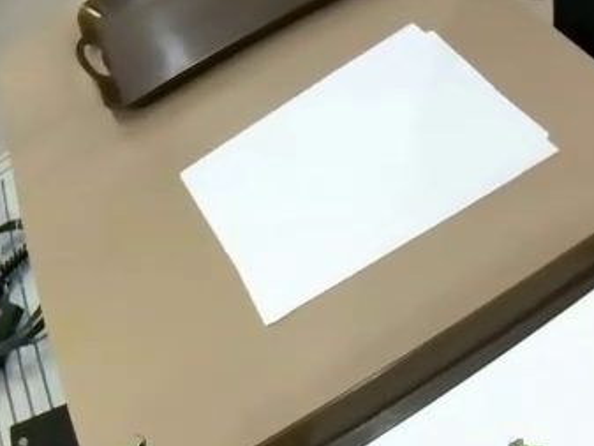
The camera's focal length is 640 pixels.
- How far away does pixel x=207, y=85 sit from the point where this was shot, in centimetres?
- About 71 centimetres.
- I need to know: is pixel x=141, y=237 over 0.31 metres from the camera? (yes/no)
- Yes.
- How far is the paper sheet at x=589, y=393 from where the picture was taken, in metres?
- That's 0.40 metres.
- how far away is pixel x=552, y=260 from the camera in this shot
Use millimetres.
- Roughly 472 millimetres.
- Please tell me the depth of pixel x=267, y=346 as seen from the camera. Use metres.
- Roughly 0.51 metres from the viewpoint.
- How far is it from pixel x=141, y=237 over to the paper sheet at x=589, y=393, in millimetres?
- roughly 432 millimetres
